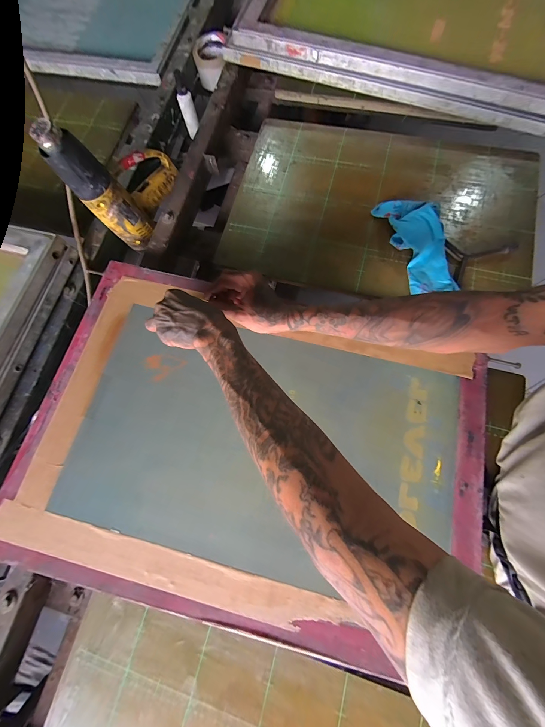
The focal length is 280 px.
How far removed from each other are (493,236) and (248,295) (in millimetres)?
493

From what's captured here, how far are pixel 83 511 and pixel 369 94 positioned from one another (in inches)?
37.38

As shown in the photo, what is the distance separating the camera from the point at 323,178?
1.950 ft

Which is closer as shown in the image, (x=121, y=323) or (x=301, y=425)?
(x=301, y=425)

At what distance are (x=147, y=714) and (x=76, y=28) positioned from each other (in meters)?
1.462

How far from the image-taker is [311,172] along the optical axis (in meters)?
0.600

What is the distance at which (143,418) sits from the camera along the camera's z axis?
42.1cm

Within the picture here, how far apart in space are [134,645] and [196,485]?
263 millimetres

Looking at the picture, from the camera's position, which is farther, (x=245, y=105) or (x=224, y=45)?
(x=245, y=105)

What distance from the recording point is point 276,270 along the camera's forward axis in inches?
21.96

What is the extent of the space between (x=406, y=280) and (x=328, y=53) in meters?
0.497

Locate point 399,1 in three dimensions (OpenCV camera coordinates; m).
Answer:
(0.330, -0.941, 0.718)

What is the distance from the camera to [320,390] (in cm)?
43.3

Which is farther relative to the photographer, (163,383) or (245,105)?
(245,105)

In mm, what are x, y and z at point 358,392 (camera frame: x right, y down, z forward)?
(135, 45, 433)

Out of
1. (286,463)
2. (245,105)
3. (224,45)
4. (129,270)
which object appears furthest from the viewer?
(245,105)

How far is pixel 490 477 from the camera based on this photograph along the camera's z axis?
430mm

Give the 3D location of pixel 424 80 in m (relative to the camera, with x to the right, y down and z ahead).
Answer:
(0.299, -0.558, 0.544)

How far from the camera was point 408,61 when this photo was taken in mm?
531

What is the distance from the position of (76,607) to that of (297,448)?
0.514 m

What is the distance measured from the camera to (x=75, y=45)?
2.424 ft

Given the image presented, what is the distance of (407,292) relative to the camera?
1.677 ft

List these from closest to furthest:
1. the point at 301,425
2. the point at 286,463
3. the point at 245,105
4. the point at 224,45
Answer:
the point at 286,463
the point at 301,425
the point at 224,45
the point at 245,105
